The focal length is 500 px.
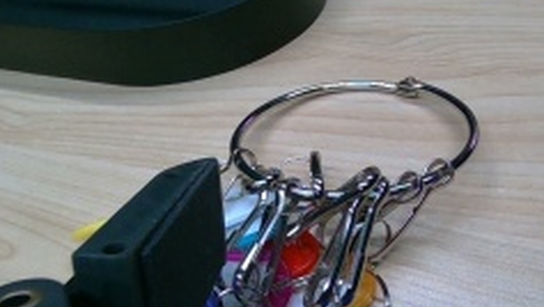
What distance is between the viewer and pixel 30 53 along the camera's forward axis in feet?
0.88

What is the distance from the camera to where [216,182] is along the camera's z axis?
0.317ft

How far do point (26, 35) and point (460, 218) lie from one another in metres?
0.22

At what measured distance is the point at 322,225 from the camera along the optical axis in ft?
0.50

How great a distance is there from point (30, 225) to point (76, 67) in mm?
94

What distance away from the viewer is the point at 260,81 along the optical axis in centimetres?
23.4

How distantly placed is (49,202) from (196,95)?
0.07 metres

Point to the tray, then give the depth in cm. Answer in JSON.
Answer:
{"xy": [159, 58], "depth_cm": 23.7}

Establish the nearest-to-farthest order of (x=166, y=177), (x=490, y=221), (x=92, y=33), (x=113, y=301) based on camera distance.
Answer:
(x=113, y=301) < (x=166, y=177) < (x=490, y=221) < (x=92, y=33)

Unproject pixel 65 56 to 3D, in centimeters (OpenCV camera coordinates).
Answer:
(-9.6, -4.6, 25.8)

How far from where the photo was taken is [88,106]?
9.76 inches

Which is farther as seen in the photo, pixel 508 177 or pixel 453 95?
pixel 453 95

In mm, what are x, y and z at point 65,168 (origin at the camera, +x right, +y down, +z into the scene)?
(-81, 6, 216)

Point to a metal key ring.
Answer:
(354,127)

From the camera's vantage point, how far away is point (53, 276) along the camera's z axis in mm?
174

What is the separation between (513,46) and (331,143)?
9.9 cm

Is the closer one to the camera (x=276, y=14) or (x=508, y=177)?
(x=508, y=177)

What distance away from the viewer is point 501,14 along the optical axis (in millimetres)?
235

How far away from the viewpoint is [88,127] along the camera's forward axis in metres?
0.23
